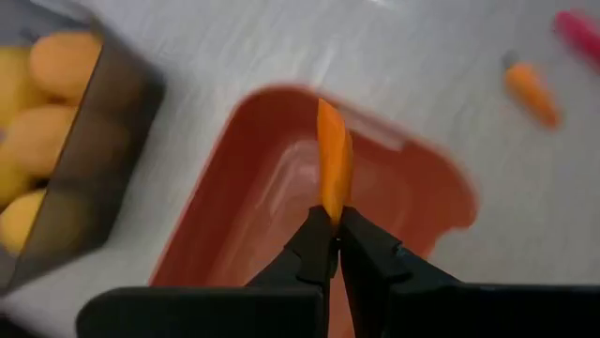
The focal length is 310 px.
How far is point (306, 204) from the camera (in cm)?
24.9
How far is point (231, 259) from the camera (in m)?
0.250
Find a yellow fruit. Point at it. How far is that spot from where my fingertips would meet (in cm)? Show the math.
Where the fingertips would meet: pixel (330, 225), depth: about 11.0 cm
Yellow fruit: pixel (38, 130), depth: about 21.4 cm
Forward = object depth - fingertip depth = 21.4 - 11.0 = 10.4 cm
Right of the fingertips: about -19.8 cm
Down from the fingertips: about -4.9 cm
Straight-line distance = sqrt(forward^2 + right^2 + down^2) = sqrt(10.4^2 + (-19.8)^2 + (-4.9)^2) = 22.9 cm
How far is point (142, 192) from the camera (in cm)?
26.4
